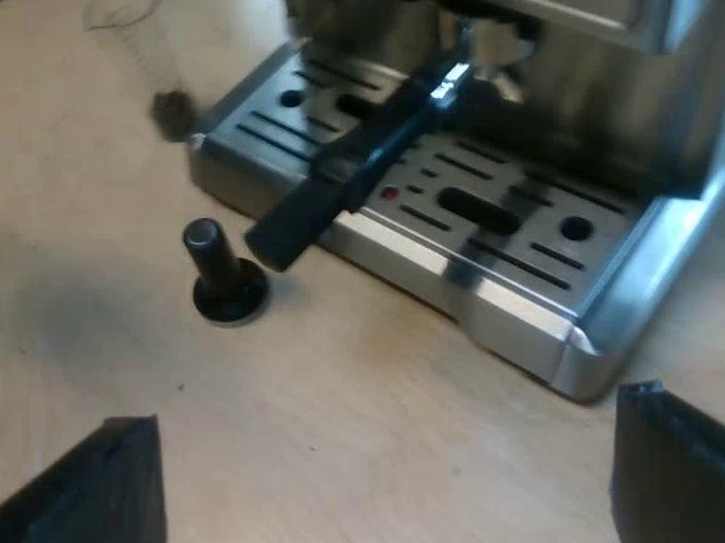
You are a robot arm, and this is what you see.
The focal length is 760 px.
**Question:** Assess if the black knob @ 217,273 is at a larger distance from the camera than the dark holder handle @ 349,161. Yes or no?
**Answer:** Yes.

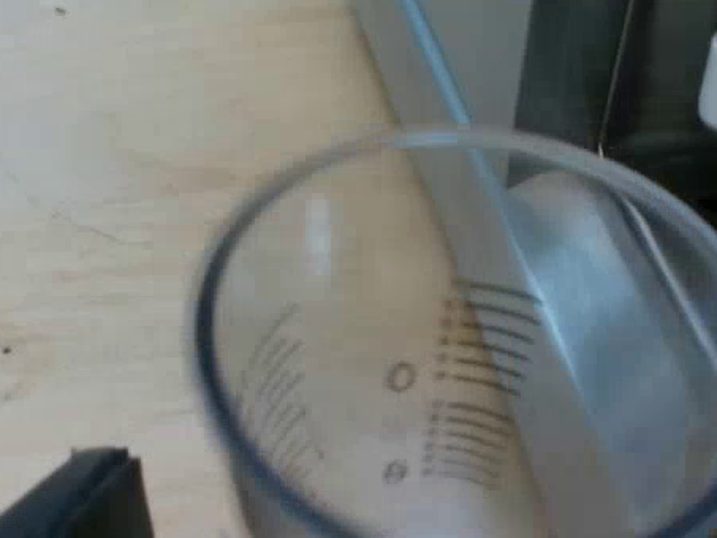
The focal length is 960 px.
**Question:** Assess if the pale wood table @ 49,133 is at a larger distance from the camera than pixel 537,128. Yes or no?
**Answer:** Yes.

